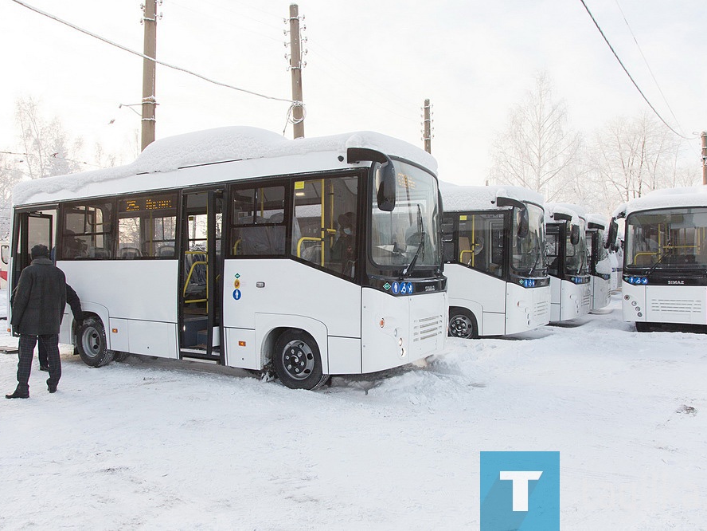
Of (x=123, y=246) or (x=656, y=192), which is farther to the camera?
(x=656, y=192)

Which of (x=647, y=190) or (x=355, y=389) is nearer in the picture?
(x=355, y=389)

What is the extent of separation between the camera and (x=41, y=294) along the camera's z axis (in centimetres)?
709

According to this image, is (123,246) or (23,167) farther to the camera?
(23,167)

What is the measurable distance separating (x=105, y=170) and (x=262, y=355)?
4.22m

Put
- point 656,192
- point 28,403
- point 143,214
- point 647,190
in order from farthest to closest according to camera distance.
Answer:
point 647,190 → point 656,192 → point 143,214 → point 28,403

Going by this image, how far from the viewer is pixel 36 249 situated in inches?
283

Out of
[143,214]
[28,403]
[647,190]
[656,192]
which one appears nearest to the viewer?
[28,403]

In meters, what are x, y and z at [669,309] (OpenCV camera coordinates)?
(6.80, 0.95, 12.16)

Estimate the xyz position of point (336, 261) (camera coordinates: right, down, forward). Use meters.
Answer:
(-0.20, -0.05, 6.72)

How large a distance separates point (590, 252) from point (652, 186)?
26.8 metres

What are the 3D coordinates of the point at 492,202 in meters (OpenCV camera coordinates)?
(2.88, -1.30, 11.78)

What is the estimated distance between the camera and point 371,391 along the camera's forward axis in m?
7.12

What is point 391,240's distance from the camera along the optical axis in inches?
270

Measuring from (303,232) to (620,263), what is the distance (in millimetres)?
20177

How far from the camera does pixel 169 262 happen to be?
8.25 meters

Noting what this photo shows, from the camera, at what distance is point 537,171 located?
3383 cm

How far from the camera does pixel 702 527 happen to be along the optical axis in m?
3.51

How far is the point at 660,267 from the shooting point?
485 inches

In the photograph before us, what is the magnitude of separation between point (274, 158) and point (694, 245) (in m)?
9.67

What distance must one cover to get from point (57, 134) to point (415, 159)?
42108 mm

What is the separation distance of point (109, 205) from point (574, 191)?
1318 inches

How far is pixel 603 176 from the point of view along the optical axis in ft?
131
